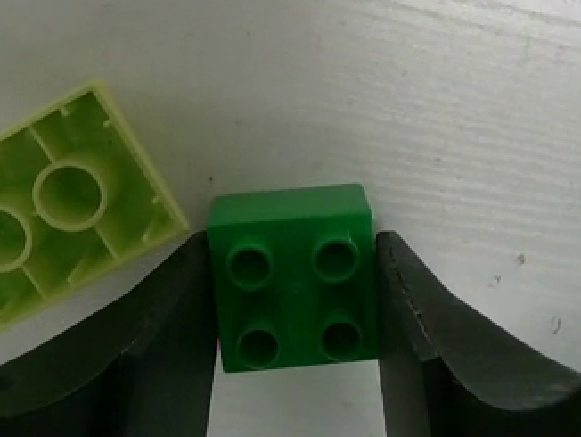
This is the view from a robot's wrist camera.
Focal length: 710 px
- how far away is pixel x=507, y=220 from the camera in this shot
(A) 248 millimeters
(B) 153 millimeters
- B
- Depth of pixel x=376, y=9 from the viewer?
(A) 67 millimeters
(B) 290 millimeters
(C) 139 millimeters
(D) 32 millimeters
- C
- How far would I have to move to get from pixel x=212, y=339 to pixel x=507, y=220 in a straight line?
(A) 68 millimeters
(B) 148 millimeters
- A
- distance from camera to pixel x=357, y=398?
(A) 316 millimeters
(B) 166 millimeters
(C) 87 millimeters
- B
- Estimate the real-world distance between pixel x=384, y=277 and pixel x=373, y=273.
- 13 millimeters
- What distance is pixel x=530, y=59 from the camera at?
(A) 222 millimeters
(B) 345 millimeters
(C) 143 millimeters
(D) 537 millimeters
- C
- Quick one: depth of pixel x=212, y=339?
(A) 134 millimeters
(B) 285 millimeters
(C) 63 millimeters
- A
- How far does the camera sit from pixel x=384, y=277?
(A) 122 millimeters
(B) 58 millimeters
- A
